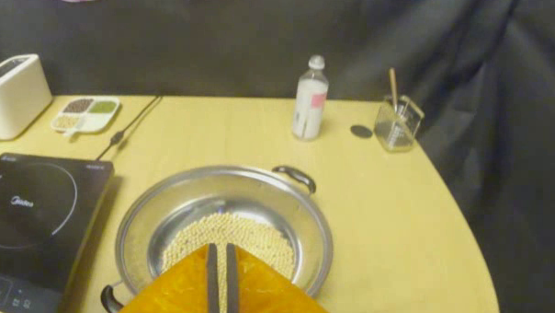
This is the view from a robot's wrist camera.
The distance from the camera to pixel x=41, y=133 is 0.558 m.
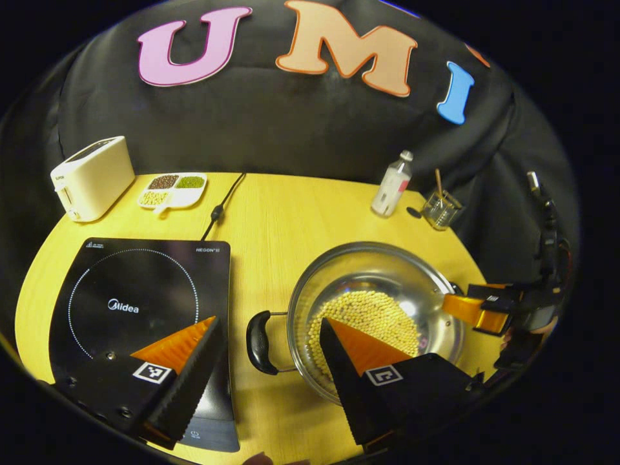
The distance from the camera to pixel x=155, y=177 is 0.405 m.
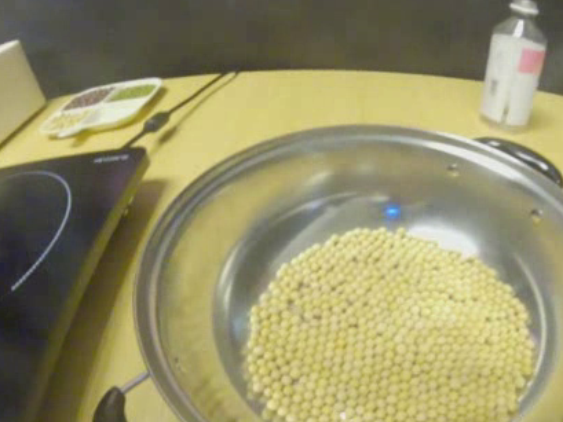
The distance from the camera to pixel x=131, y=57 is 0.681 m.
